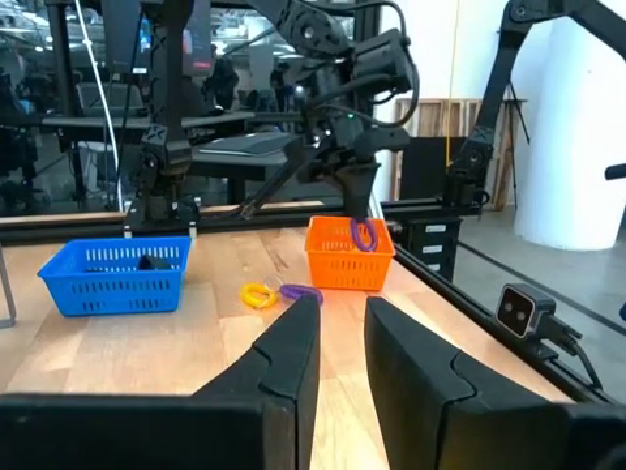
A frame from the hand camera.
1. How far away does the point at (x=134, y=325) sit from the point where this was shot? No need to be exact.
44 centimetres.
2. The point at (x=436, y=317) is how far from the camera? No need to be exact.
47 centimetres.
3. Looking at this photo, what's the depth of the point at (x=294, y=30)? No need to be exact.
54 centimetres.
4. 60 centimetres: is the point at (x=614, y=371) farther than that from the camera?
Yes.
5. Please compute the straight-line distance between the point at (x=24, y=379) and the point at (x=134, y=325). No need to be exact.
11 centimetres.
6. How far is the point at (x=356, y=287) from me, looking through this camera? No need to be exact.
54 centimetres.
